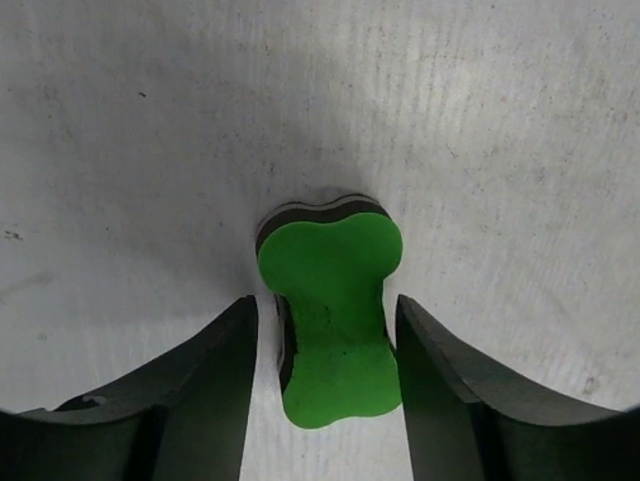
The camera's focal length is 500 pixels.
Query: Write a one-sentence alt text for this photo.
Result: A green bone-shaped object with a dark underside sits between two dark gripper fingers on a pale, scuffed surface.
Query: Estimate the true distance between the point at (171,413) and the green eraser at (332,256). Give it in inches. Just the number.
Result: 2.7
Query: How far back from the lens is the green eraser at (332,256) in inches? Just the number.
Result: 5.2
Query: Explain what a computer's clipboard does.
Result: It temporarily holds data that has been copied or cut so it can be pasted elsewhere.
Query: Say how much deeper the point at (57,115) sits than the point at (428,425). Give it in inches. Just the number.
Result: 1.0
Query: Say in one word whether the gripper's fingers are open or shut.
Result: Open
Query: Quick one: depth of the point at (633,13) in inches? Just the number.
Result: 5.2
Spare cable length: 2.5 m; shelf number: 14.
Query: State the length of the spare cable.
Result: 2.5 m
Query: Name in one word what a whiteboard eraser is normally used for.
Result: Wiping
